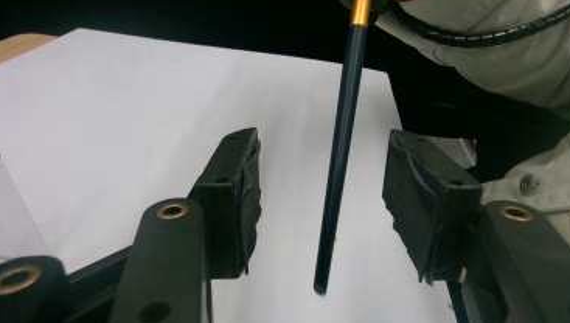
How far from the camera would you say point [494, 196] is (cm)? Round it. Approximately 29 centimeters.
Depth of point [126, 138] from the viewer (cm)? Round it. Approximately 33 centimeters.
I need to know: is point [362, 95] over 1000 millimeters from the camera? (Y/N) N.
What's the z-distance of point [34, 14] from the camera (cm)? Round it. Approximately 114 centimeters.
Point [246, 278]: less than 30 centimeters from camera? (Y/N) Y.
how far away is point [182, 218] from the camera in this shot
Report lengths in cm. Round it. Approximately 7 centimeters.
